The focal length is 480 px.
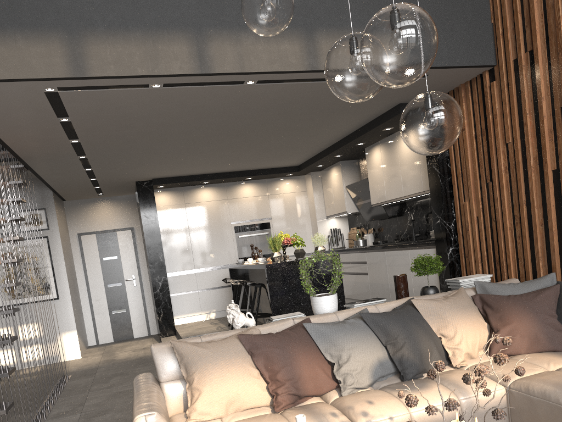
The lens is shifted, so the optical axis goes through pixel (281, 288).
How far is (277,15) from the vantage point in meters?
1.62

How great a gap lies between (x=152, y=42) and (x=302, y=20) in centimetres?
116

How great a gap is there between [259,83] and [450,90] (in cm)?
213

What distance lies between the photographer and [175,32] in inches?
135

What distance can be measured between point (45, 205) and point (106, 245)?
153 cm

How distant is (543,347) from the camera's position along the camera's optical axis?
3191mm

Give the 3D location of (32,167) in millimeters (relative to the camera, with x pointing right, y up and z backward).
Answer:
(-2951, 1441, -5709)

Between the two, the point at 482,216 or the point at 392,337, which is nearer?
the point at 392,337

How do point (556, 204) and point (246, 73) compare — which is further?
point (556, 204)

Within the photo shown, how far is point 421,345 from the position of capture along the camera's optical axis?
10.3 ft

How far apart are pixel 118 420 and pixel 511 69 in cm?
455

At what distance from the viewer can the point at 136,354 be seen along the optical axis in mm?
7305

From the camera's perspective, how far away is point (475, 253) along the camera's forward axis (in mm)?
4841

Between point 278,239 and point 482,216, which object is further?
point 278,239

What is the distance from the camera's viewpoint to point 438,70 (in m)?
4.16

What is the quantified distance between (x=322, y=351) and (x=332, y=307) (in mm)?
706

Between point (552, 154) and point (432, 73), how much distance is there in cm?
123

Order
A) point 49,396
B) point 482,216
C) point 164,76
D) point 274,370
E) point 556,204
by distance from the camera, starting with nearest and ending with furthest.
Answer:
point 274,370, point 164,76, point 556,204, point 482,216, point 49,396

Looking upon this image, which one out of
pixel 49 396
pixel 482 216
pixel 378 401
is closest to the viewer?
pixel 378 401

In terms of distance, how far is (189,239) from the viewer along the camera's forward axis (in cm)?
819

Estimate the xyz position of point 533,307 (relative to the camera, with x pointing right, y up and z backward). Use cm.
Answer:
(173, -13, -329)

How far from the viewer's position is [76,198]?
842 centimetres

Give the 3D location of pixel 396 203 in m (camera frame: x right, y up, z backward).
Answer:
(1.66, 1.23, -6.90)
